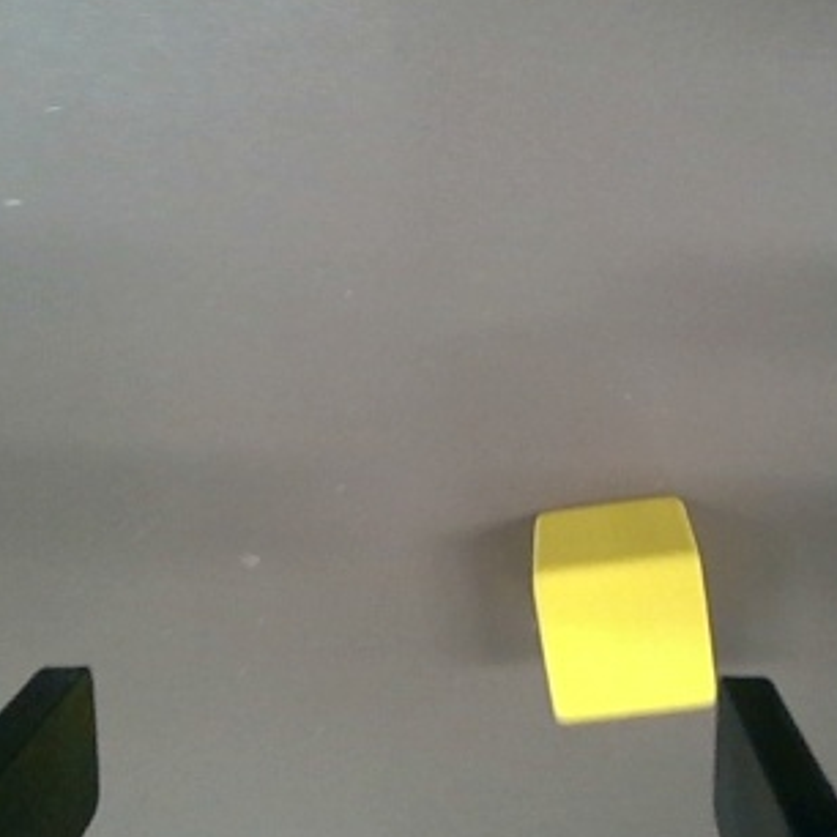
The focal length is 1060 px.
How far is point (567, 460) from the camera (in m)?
0.349
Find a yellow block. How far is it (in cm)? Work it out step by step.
Pixel: (622, 605)
Edges: (608, 503), (634, 715)
Apparent size = sqrt((634 - 608)**2 + (715 - 503)**2) = 214 px
Real size ~ 6.5 cm
Distance from the camera = focal length * real size / apparent size = 1060 * 6.5 / 214 = 32.2 cm
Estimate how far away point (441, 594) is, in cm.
36.1
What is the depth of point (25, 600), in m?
0.372
